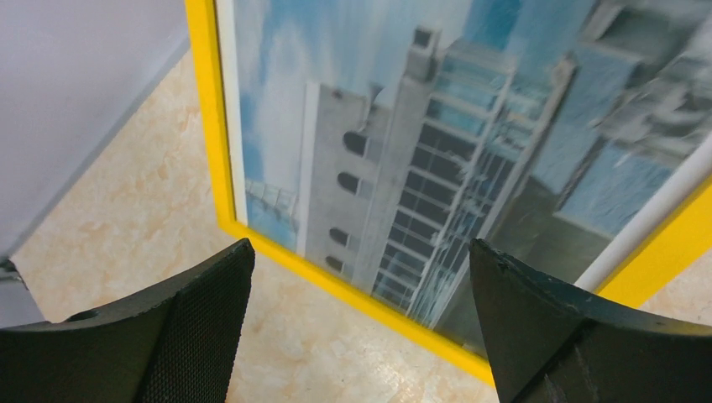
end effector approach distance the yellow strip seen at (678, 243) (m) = 0.019
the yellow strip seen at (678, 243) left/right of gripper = right
